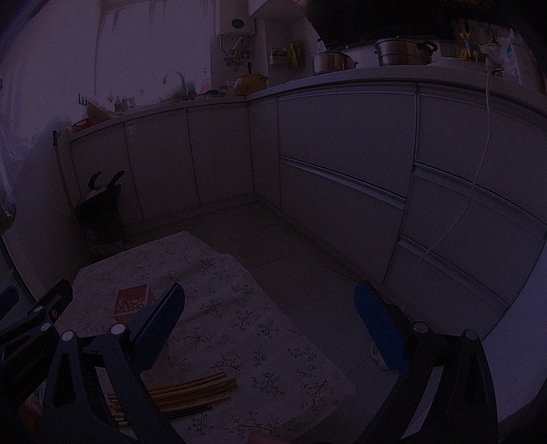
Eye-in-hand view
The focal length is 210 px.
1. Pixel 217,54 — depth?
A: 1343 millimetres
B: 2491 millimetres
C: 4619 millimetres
A: 1343 millimetres
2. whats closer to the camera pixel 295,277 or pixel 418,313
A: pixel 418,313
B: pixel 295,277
A: pixel 418,313
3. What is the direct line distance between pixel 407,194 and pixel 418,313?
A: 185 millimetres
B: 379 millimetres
B: 379 millimetres
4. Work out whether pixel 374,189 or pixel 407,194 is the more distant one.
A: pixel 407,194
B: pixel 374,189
B: pixel 374,189
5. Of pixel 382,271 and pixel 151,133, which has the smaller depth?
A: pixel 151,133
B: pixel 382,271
B: pixel 382,271
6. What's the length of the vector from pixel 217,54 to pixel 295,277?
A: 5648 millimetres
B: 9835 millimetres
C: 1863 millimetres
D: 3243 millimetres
C: 1863 millimetres
